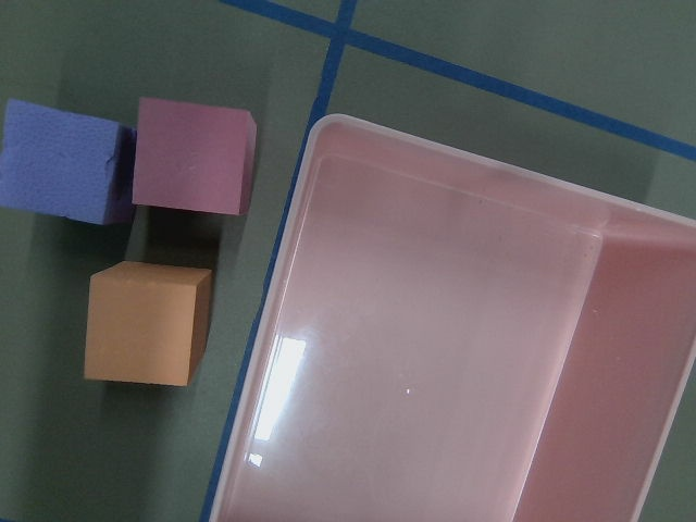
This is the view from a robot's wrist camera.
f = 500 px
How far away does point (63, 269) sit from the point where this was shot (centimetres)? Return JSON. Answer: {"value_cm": 34.1}
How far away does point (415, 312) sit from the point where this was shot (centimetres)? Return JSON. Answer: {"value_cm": 37.1}
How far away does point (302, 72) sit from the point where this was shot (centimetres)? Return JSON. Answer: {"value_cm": 34.1}
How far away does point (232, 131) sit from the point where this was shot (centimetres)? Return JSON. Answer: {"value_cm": 28.7}
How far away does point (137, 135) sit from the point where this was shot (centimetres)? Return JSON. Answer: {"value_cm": 28.1}
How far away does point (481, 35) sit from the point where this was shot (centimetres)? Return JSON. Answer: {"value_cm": 35.1}
